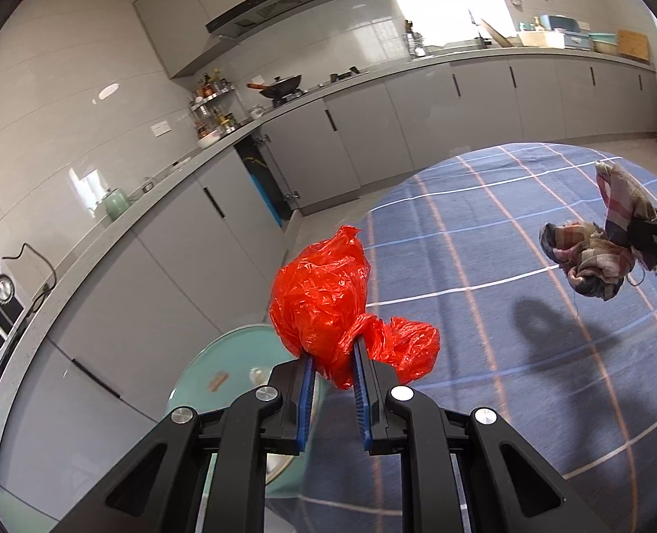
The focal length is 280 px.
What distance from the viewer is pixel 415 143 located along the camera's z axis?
61.79 inches

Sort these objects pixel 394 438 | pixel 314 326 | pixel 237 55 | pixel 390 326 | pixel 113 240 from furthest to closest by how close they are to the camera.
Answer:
pixel 237 55 > pixel 113 240 > pixel 390 326 > pixel 314 326 > pixel 394 438

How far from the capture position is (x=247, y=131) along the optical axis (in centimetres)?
139.3

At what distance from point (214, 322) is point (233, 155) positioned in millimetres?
815

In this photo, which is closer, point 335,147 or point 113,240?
point 113,240

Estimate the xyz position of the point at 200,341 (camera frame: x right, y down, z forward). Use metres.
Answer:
(-0.410, 0.236, 0.791)

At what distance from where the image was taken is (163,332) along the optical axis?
26.08 inches

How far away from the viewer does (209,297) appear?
35.01 inches

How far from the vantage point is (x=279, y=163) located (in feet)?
5.65

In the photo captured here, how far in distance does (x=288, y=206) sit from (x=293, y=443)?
6.392 ft

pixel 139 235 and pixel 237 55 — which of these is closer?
pixel 139 235

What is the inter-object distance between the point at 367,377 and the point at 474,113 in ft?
6.10

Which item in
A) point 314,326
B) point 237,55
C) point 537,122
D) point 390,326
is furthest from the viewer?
point 237,55

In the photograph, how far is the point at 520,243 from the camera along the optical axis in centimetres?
24.6

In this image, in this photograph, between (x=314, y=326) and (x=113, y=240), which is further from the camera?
(x=113, y=240)

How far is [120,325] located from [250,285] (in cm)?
64.8

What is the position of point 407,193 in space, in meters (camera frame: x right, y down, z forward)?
(0.120, -0.112, 0.398)

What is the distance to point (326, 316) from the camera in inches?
4.20

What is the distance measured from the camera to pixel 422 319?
0.737 ft

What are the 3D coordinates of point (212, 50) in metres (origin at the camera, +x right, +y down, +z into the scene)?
(-0.874, -1.620, 1.447)

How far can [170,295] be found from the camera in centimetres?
72.1

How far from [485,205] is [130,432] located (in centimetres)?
85.0

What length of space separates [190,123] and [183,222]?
140.6 centimetres
